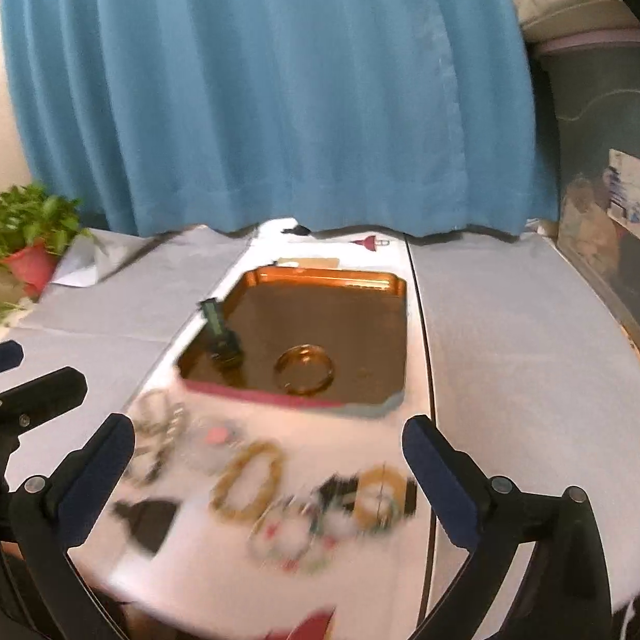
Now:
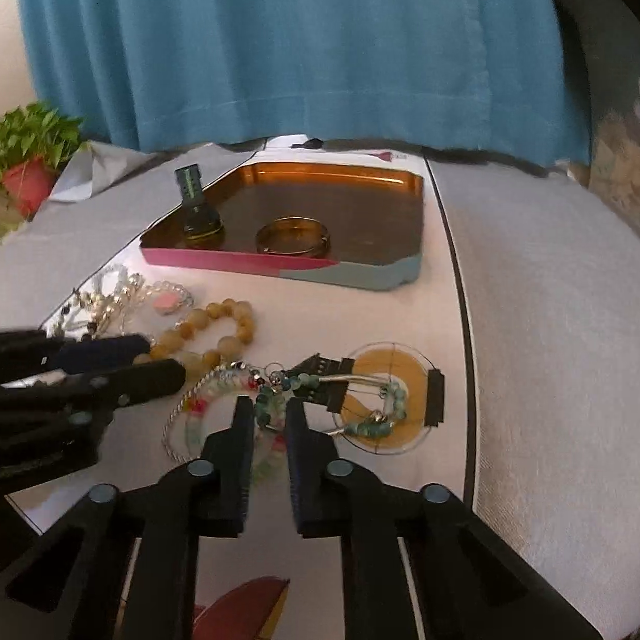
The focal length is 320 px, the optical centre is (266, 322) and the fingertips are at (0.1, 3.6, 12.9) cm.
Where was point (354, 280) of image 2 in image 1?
[355, 413]
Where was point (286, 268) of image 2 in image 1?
[303, 404]
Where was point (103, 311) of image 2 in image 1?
[162, 441]
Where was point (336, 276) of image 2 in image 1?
[341, 411]
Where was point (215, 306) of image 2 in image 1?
[254, 445]
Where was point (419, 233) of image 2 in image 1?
[403, 360]
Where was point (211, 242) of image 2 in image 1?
[235, 368]
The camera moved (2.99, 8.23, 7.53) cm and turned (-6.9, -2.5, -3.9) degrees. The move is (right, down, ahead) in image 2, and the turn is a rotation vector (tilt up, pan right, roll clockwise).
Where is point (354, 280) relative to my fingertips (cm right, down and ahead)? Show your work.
Match in image 1: (355, 413)
Lens distortion: too large to triangulate
Depth by eye: about 20.0 cm
Right of the camera: about 5.7 cm
Down from the camera: about -2.7 cm
From the fingertips = (right, down, depth) - fingertips = (5.7, -2.7, 20.0) - (0.1, 3.6, 12.9) = (5.6, -6.3, 7.1) cm
Would closing now pinch that exact spot? no
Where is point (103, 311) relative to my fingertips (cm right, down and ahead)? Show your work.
Match in image 1: (162, 441)
Lens distortion: too large to triangulate
Depth by eye: about 22.0 cm
Right of the camera: about -12.4 cm
Down from the camera: about -0.8 cm
From the fingertips = (right, down, depth) - fingertips = (-12.4, -0.8, 22.0) - (0.1, 3.6, 12.9) = (-12.5, -4.4, 9.1) cm
Would closing now pinch that exact spot? no
